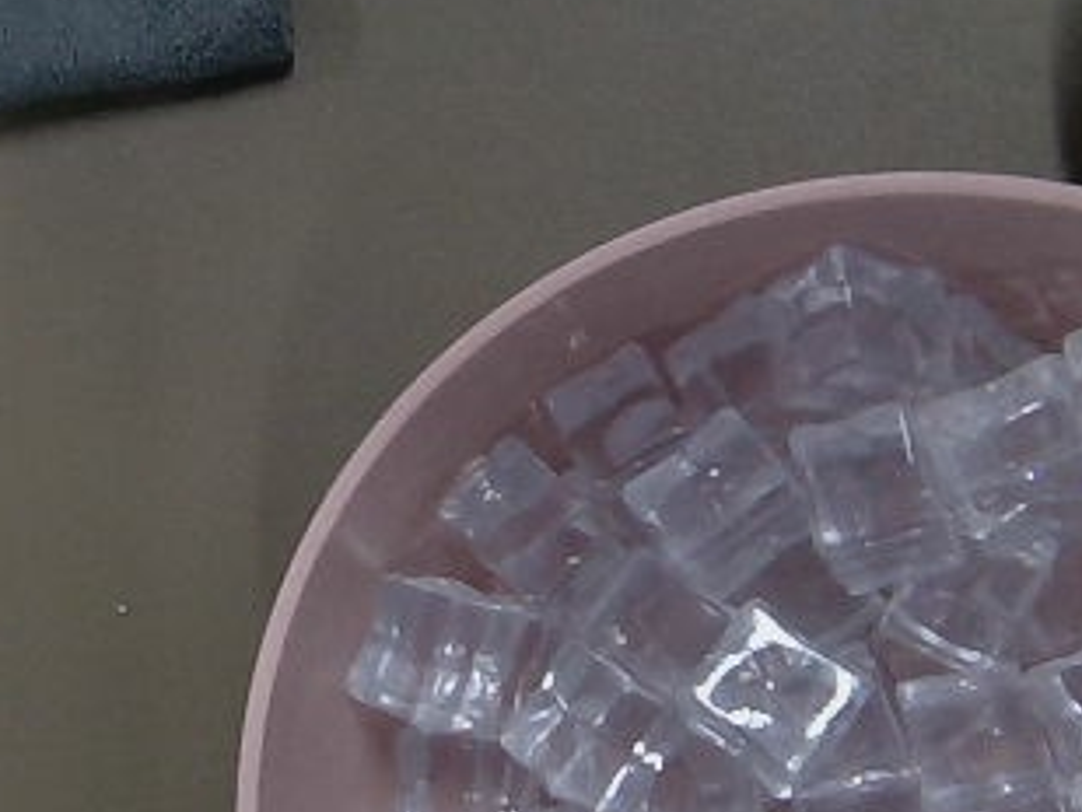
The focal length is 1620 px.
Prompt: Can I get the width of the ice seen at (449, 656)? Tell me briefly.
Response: The width across the ice seen at (449, 656) works out to 2.9 centimeters.

